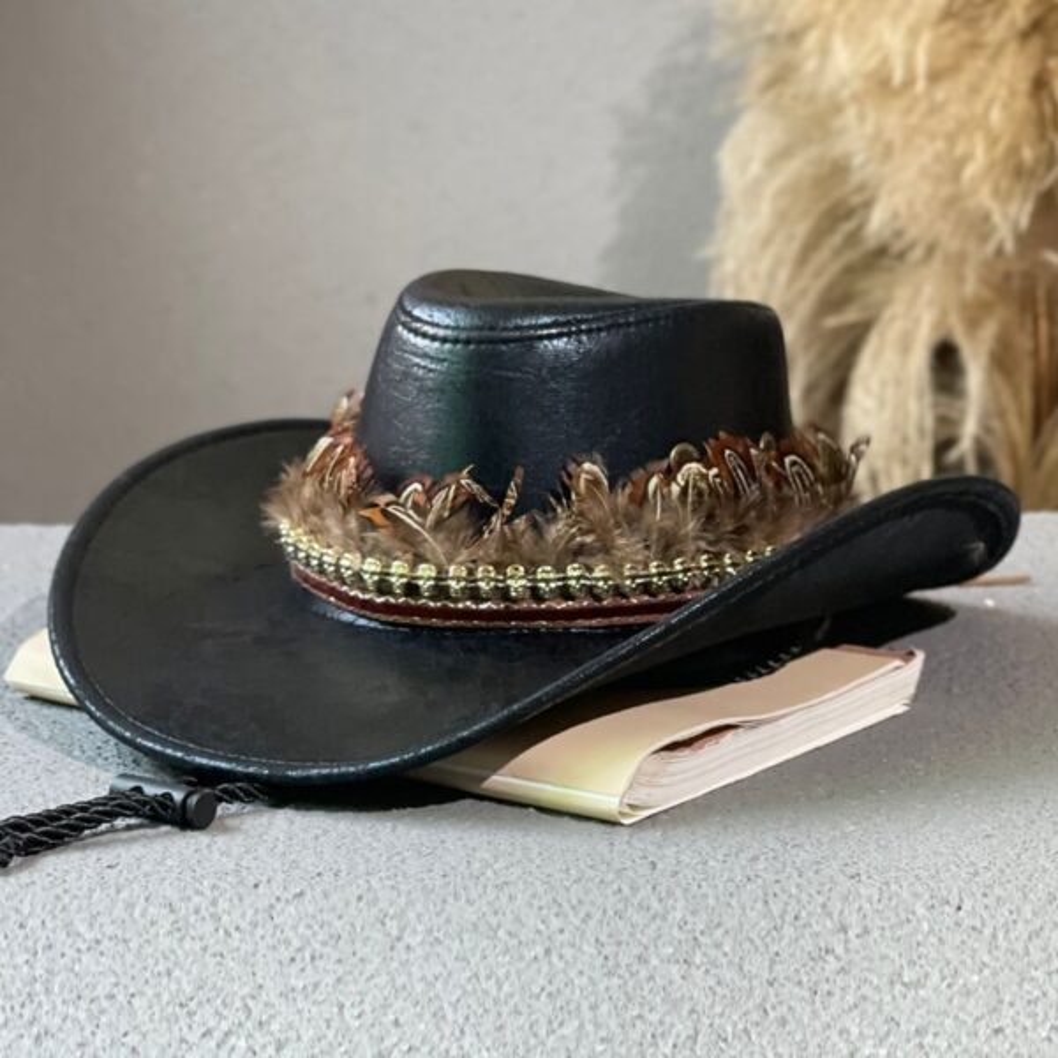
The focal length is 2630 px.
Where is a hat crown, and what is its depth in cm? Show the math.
Location: (559, 378)
Opposite edges: (365, 392), (785, 367)
Size in pixels = √((785 − 365)² + (392 − 367)²) = 421 px
True size ≈ 15.9 cm
Distance from the camera = focal length × true size / size in pixels = 2630 × 15.9 / 421 = 99.3 cm
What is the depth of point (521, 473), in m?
0.992
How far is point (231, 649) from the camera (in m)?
1.017
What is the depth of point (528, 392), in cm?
98.9
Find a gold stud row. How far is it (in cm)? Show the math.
Location: (508, 579)
Opposite edges: (286, 554), (766, 554)
Size in pixels = 766 − 286 = 480 px
True size ≈ 18.1 cm
Distance from the camera = focal length × true size / size in pixels = 2630 × 18.1 / 480 = 99.2 cm
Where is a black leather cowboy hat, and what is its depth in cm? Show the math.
Location: (480, 533)
Opposite edges: (57, 632), (995, 484)
Size in pixels = √((995 − 57)² + (632 − 484)²) = 950 px
True size ≈ 36.0 cm
Distance from the camera = focal length × true size / size in pixels = 2630 × 36.0 / 950 = 99.7 cm
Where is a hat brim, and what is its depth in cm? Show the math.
Location: (395, 688)
Opposite edges: (57, 646), (1002, 554)
Size in pixels = √((1002 − 57)² + (646 − 554)²) = 949 px
True size ≈ 36.1 cm
Distance from the camera = focal length × true size / size in pixels = 2630 × 36.1 / 949 = 100.0 cm
